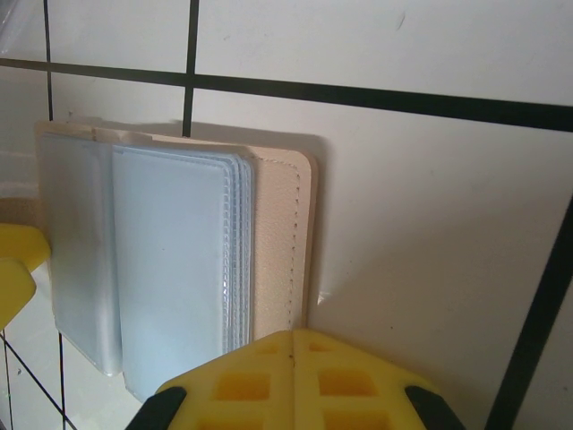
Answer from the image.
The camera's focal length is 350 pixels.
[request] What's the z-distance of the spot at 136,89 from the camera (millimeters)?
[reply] Around 122 mm
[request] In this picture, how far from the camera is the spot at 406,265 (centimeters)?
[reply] Around 7.5 cm
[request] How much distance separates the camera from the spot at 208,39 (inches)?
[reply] Around 3.9 in
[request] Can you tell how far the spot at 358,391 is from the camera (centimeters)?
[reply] Around 7.2 cm
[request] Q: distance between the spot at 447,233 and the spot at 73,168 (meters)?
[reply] Around 0.135 m
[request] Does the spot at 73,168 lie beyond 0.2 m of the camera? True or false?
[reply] False
